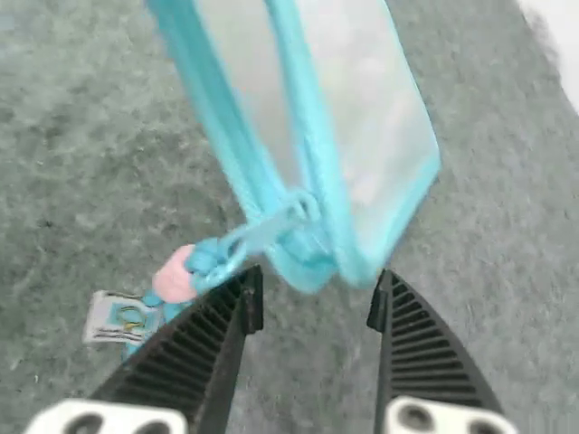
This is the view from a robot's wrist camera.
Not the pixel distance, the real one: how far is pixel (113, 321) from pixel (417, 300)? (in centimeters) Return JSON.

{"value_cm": 14}

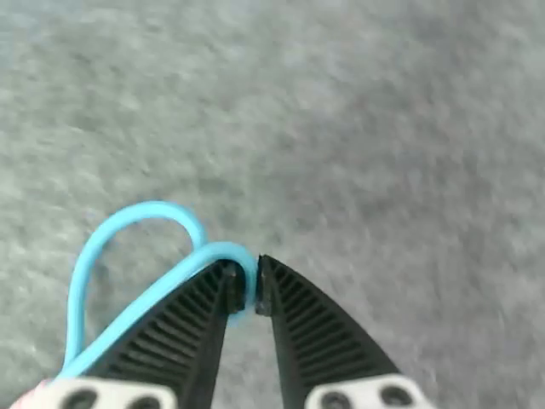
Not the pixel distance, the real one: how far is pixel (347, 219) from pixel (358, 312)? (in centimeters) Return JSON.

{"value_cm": 4}

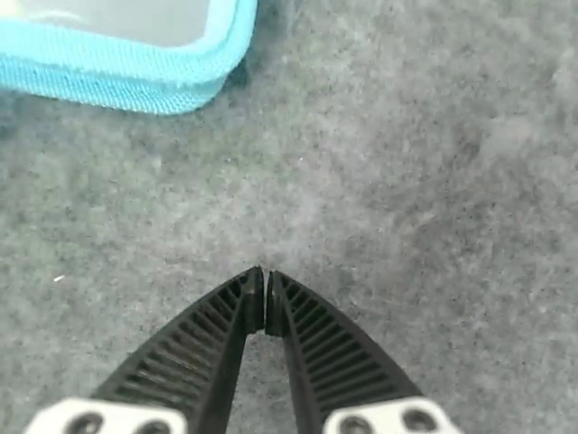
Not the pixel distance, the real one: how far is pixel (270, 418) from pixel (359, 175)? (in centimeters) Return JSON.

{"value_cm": 9}

